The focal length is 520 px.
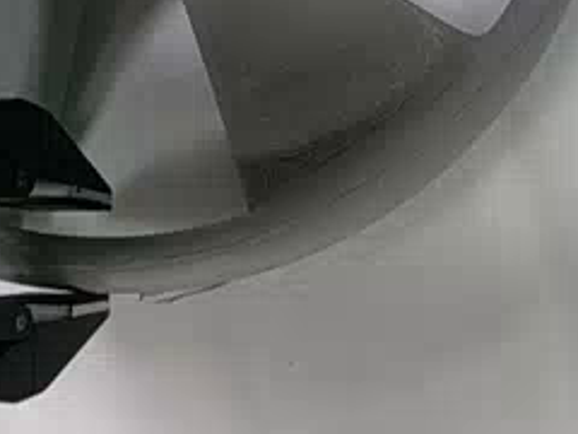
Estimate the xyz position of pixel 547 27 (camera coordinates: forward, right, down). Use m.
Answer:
(0.138, 0.070, -0.051)

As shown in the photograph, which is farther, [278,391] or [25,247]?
[278,391]

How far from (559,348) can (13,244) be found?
0.172 m

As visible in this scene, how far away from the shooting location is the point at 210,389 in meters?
0.180

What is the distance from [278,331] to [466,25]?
0.414ft

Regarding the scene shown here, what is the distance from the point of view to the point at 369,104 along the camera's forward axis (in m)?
0.164

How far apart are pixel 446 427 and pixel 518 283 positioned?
56 mm

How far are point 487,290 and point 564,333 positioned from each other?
0.030 metres

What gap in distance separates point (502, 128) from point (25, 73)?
0.163 meters

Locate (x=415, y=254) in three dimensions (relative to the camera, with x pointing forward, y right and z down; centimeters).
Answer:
(18.0, 4.5, 1.3)

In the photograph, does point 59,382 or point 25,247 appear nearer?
point 25,247

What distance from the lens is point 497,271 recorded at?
0.581 ft

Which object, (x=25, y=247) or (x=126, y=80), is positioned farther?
(x=126, y=80)

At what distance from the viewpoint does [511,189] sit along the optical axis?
18.1cm

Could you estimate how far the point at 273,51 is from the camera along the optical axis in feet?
0.566

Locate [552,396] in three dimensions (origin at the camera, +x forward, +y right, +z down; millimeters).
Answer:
(170, 91, 62)

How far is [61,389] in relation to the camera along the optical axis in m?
0.185

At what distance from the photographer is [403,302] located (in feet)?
0.586

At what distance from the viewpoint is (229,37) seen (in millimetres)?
175

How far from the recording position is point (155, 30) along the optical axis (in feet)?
0.609

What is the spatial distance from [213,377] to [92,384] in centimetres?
4.3
